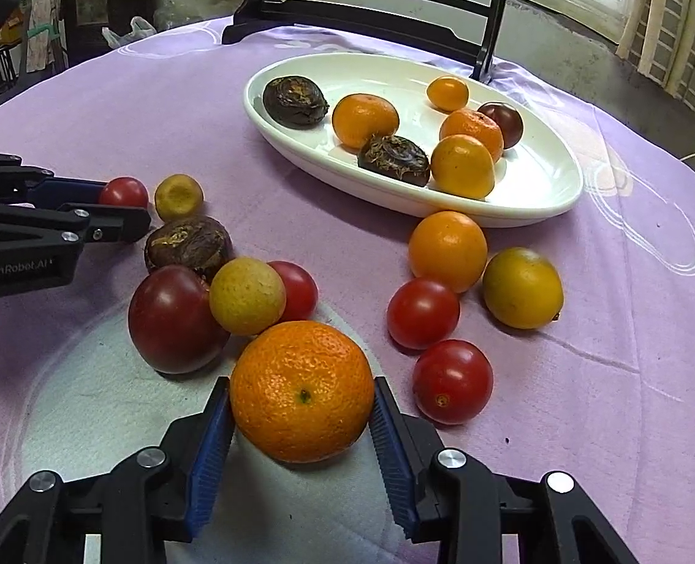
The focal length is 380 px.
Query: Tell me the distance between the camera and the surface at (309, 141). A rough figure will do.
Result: 10 in
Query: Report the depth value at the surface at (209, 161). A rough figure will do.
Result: 9 in
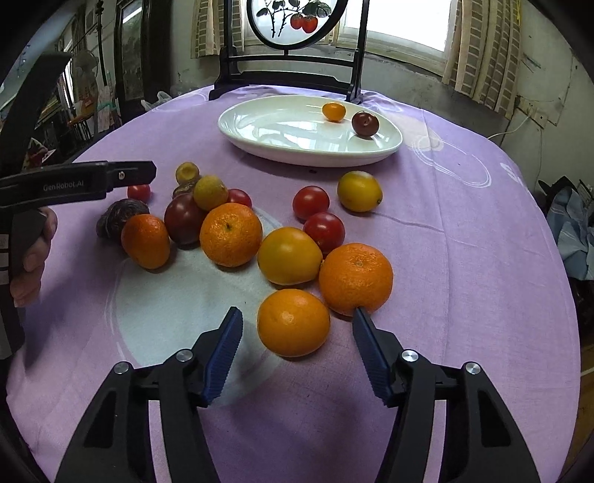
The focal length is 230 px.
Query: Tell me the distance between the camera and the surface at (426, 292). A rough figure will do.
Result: 6 in
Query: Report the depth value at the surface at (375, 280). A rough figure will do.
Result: 5 in
